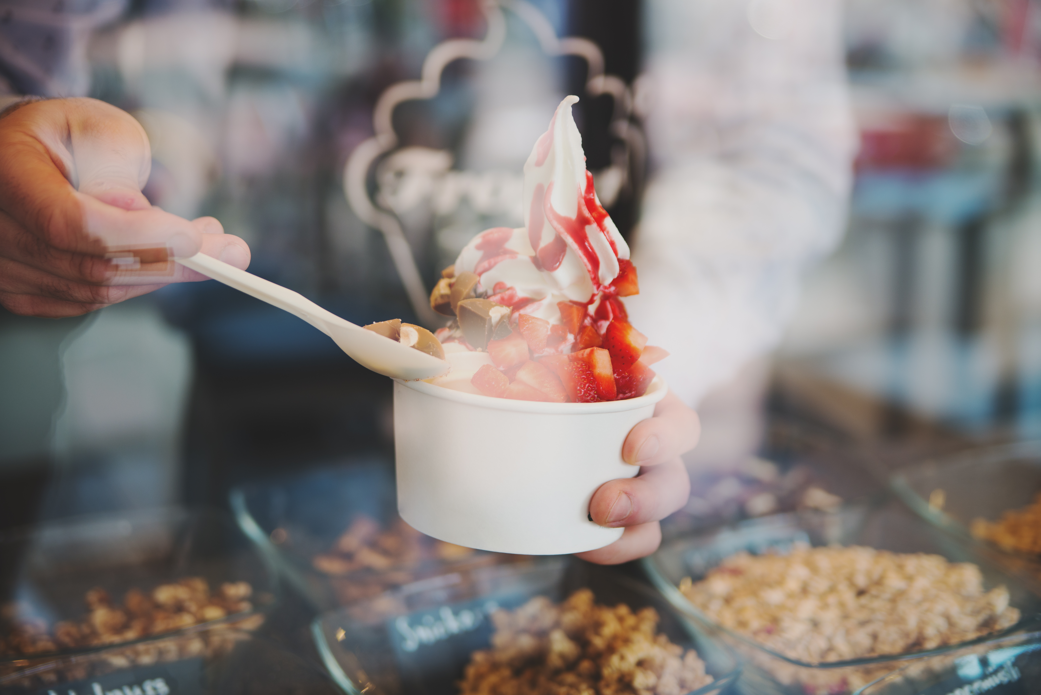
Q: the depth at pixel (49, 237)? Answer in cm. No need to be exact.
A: 29 cm
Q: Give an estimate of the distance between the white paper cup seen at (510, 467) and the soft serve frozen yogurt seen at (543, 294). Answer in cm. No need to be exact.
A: 7 cm
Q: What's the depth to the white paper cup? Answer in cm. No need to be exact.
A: 30 cm
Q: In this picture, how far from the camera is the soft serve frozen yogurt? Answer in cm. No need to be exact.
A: 33 cm
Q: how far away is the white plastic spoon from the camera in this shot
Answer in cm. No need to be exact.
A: 31 cm
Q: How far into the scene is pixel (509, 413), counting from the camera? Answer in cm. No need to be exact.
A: 29 cm
